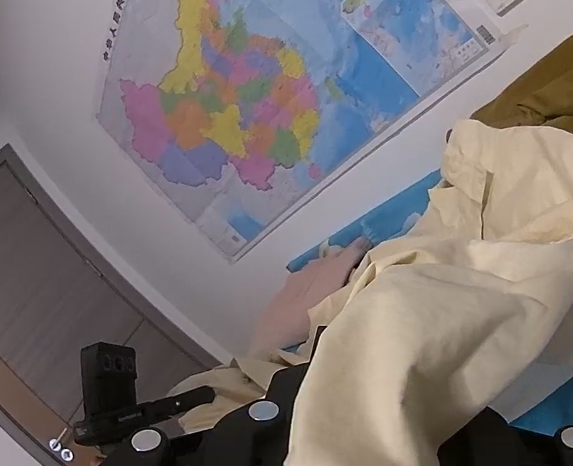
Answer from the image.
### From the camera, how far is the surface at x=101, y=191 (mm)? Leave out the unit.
1336

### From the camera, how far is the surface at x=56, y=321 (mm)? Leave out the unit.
1453

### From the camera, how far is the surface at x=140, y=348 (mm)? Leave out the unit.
1605

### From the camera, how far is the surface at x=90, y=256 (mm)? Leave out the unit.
1662

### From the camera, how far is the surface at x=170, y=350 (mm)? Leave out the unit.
1678

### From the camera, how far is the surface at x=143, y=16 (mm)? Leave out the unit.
672

